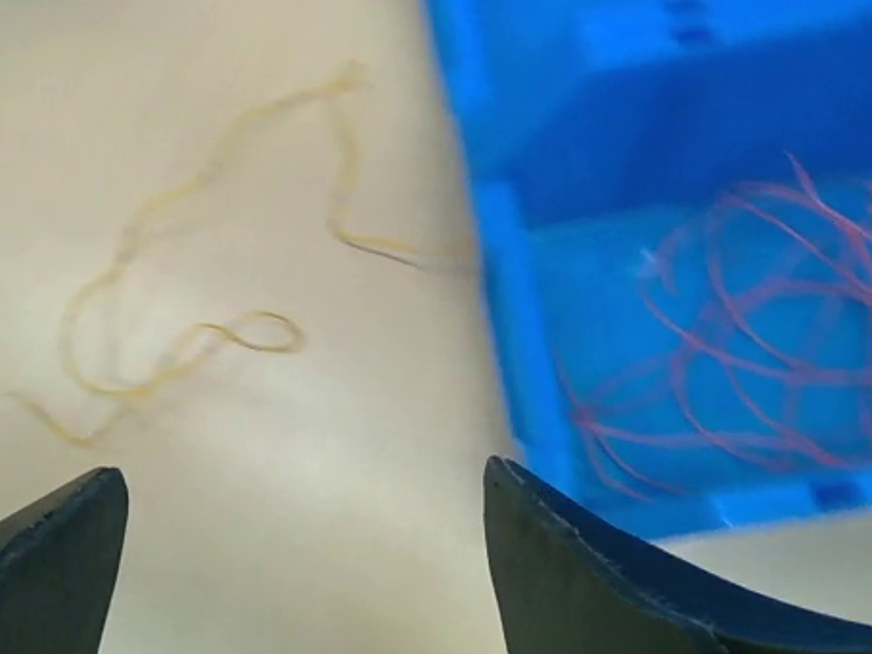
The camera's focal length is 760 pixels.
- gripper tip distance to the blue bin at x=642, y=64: 17 centimetres
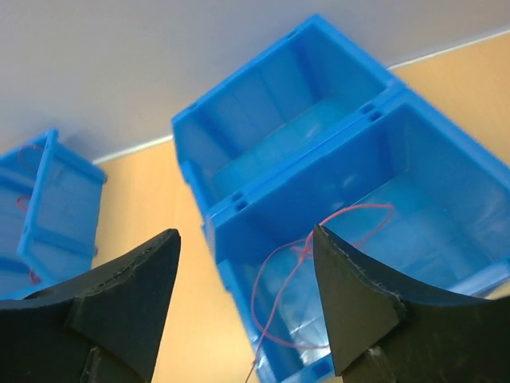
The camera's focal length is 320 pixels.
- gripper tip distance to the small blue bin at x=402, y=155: 22 centimetres
